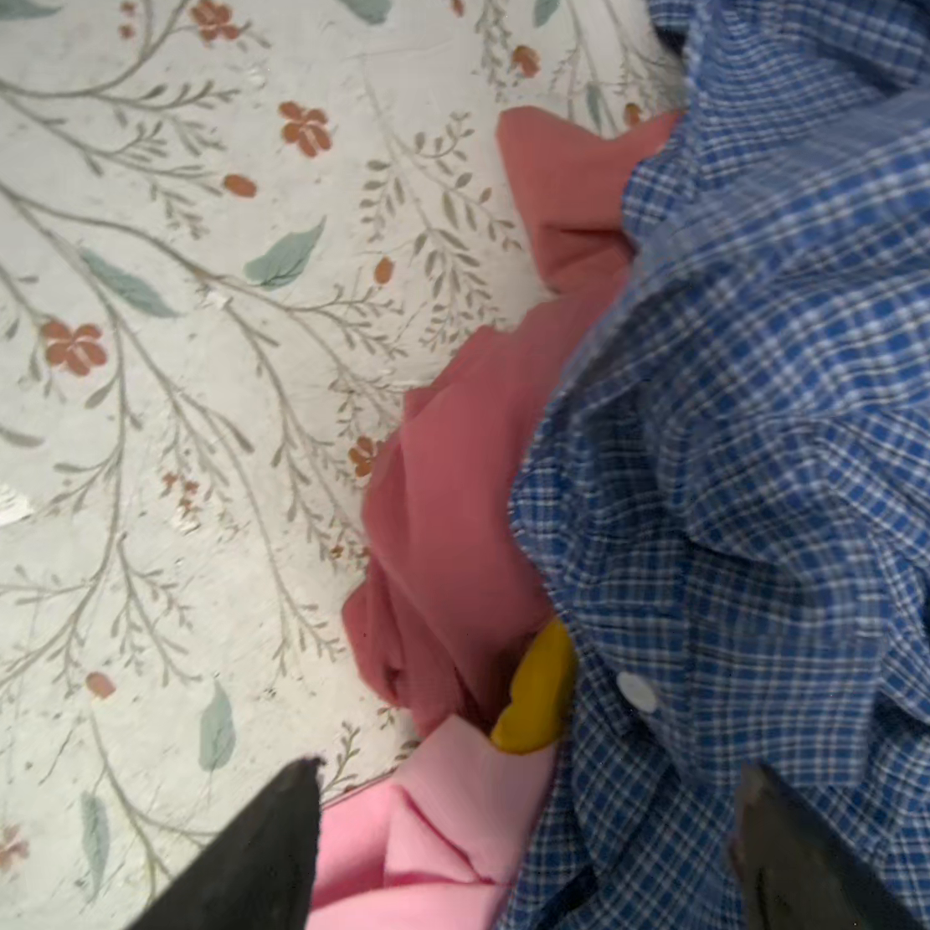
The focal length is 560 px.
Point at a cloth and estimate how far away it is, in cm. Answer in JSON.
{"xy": [445, 610], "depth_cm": 17.3}
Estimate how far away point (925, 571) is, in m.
0.16
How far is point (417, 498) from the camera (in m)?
0.17
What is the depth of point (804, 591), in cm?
13.6
